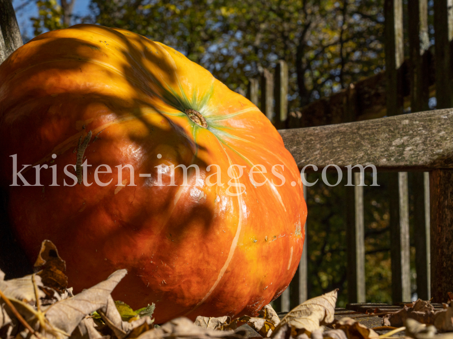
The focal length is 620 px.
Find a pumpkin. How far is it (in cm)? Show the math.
Location: (146, 209)
Opposite edges: (0, 66), (288, 280)
Apparent span = sqrt((288 - 0)^2 + (280 - 66)^2) = 359 px
Real span ≈ 39.4 cm
Distance = focal length * real span / apparent span = 620 * 39.4 / 359 = 68.0 cm
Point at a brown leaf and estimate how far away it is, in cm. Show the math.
Location: (82, 304)
Opposite edges: (52, 325), (126, 273)
Apparent span = sqrt((126 - 52)^2 + (325 - 273)^2) = 90 px
Real span ≈ 7.7 cm
Distance = focal length * real span / apparent span = 620 * 7.7 / 90 = 53.0 cm
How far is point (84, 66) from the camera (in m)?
0.72
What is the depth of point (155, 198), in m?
0.65
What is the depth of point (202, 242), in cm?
66.0
